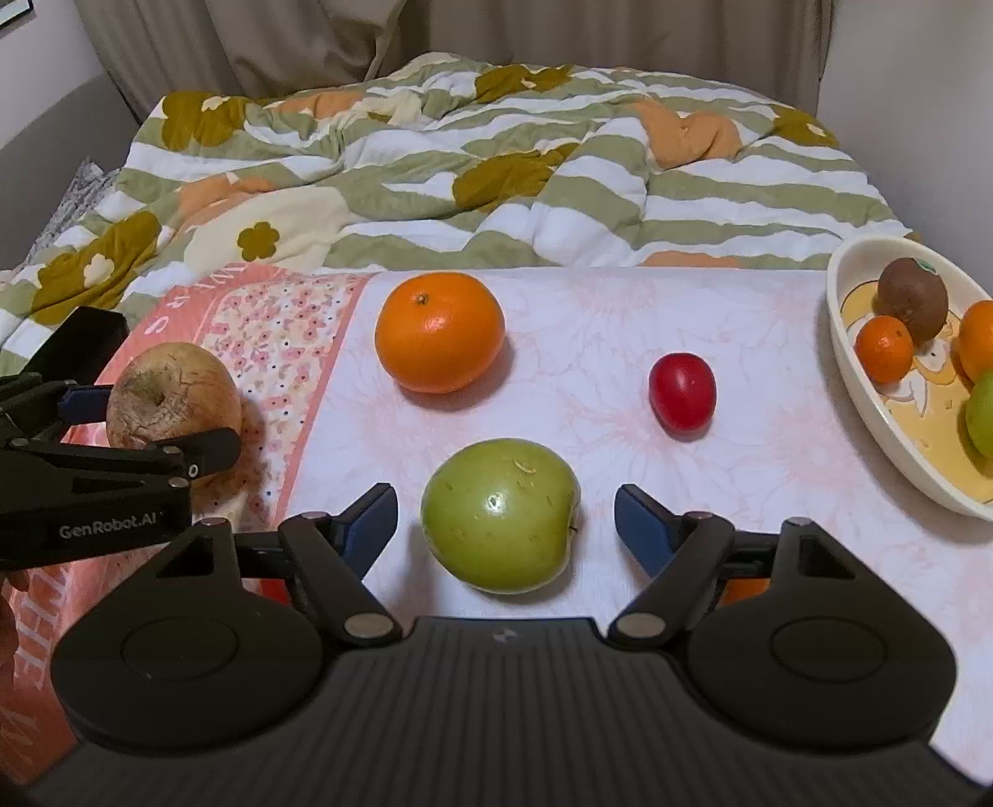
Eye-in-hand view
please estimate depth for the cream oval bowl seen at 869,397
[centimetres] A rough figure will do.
About 16 centimetres from the camera.

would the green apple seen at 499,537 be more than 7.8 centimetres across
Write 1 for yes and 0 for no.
0

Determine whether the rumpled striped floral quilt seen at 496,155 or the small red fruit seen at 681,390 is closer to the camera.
It looks like the small red fruit is nearer.

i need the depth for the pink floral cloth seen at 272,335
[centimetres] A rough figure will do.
Close to 25 centimetres.

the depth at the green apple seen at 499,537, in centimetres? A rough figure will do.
I'd say 11 centimetres.

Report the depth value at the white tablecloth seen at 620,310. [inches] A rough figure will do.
Maybe 9 inches.

